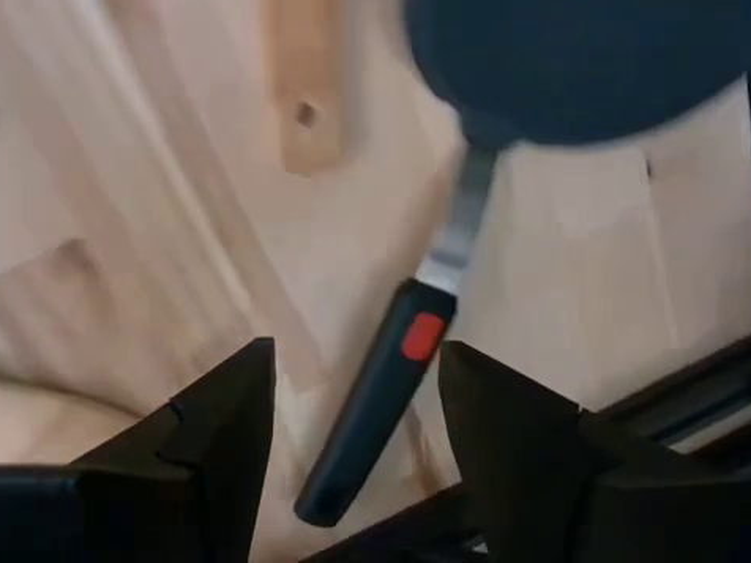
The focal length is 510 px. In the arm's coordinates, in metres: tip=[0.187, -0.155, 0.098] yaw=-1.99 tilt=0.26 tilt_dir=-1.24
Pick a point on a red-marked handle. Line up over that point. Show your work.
Red-marked handle: pixel (377, 404)
Where the gripper would land: (295, 289)
Offset right in the picture: about 0.031 m
Offset up in the picture: about -0.044 m
Picture right, in the arm's axes = (cos(yaw), sin(yaw)) = (cos(-1.99), sin(-1.99)) = (-0.407, -0.913)
Picture up, in the arm's axes = (-sin(yaw), cos(yaw)) = (0.913, -0.407)
Move = offset right * picture right + offset up * picture up = 0.031 * (-0.407, -0.913) + (-0.044) * (0.913, -0.407) = (-0.053, -0.010) m
Goal = tip + move = (0.187, -0.155) + (-0.053, -0.010) = (0.134, -0.165) m
Distance to move = sqrt((-0.053)^2 + (-0.010)^2) = 0.054 m
Lined up already (within 0.02 m)? 0.054 >= 0.02, so no
